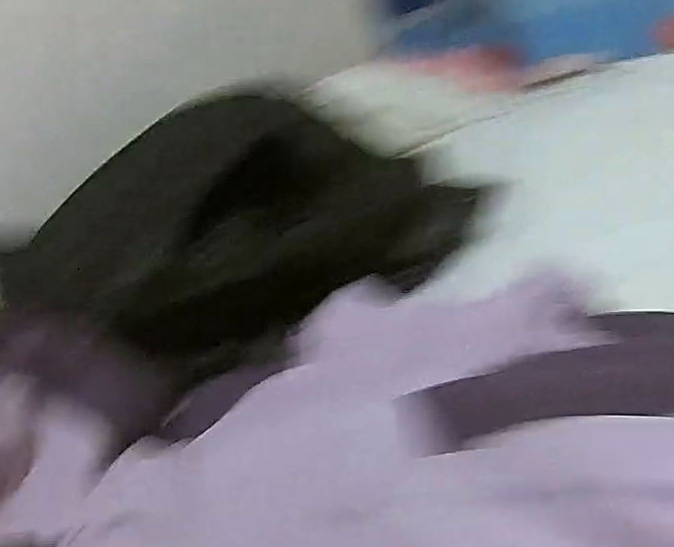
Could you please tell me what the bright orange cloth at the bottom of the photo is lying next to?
The cloth at the bottom is pale lilac rather than bright orange, and it lies next to a dark, blackish item.
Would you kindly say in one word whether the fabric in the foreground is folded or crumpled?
Crumpled
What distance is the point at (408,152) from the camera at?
The camera is separated from the point at (408,152) by 87.0 cm.
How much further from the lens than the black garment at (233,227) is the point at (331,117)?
The point at (331,117) is more remote from the camera than the black garment at (233,227) by 12.5 cm.
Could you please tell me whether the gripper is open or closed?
Can't tell; it isn't clearly visible
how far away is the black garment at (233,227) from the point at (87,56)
The real-world distance between the point at (87,56) and the black garment at (233,227) is approximately 70.0 cm.
